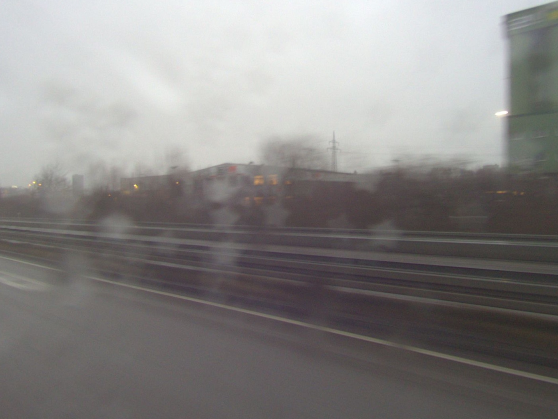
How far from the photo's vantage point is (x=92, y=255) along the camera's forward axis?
12565mm

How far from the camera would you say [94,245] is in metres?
10.9

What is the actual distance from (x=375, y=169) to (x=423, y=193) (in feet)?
13.3

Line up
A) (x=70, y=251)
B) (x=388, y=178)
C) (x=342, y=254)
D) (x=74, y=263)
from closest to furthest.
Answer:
(x=342, y=254), (x=74, y=263), (x=70, y=251), (x=388, y=178)

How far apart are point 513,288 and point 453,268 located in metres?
1.11

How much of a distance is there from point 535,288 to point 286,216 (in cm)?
2006

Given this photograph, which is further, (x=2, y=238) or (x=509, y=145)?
(x=509, y=145)

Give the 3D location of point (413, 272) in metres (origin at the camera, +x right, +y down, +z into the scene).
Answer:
(1.92, 0.89, 5.92)

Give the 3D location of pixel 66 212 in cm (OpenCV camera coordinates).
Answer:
(-2476, 36, 4467)

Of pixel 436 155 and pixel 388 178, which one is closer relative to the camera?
pixel 436 155

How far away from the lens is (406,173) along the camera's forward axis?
20.3 m

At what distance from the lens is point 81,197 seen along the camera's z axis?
50.4 m

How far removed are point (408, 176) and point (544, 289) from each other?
52.7ft

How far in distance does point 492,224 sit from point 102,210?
123 feet

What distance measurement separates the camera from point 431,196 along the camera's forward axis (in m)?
19.7

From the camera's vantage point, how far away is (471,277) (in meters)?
5.59

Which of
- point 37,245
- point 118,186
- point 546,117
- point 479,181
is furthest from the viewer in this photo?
point 546,117

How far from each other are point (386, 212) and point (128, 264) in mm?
14172

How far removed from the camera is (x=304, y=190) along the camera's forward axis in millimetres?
25583

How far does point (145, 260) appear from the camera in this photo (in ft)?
30.3

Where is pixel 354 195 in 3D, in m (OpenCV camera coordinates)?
(4.11, -0.75, 22.39)

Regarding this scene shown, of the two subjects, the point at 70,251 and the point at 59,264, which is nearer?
the point at 59,264

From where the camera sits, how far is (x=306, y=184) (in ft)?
87.6
